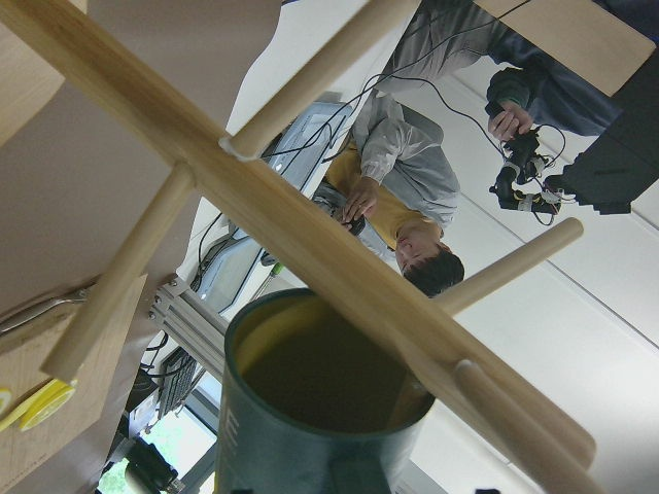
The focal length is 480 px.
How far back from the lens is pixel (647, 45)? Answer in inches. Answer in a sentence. From the lens, pixel (647, 45) is about 29.6 in away.
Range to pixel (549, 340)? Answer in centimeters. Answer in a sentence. Pixel (549, 340) sits 252.5 cm from the camera.
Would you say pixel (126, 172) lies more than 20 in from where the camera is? no
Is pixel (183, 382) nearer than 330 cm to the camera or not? yes
